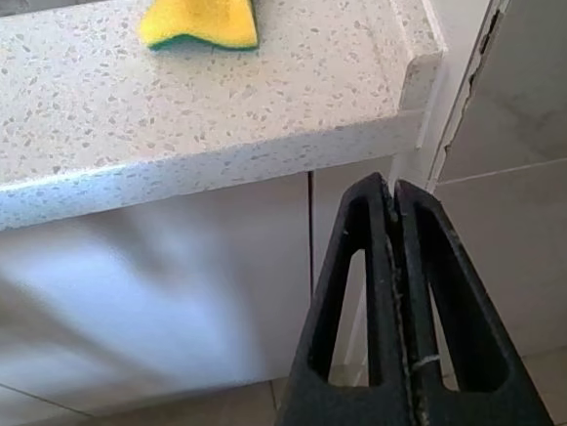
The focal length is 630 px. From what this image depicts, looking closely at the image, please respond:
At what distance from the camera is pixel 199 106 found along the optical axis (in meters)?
0.32

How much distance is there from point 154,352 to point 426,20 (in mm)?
582

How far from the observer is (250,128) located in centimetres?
31.2

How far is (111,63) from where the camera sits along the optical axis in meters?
0.33

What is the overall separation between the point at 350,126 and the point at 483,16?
3.64 inches

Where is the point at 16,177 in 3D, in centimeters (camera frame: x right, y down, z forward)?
(-12.6, -1.7, 31.0)

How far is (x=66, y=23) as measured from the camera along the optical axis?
34.4 centimetres

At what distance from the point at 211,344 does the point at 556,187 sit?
499 mm

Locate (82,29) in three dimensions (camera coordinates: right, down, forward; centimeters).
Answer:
(-10.5, -9.6, 34.1)

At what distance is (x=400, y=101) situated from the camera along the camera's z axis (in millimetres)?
310

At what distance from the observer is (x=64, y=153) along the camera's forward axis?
31.3cm

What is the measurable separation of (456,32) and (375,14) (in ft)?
0.22

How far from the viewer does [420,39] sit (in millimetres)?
284

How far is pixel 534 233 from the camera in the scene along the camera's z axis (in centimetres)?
49.5

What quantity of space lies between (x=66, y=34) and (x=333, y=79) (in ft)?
0.47

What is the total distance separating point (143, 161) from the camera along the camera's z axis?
30.9cm

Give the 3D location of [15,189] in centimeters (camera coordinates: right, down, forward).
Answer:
(-12.7, -1.1, 30.9)

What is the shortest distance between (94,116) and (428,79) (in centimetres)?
16.5
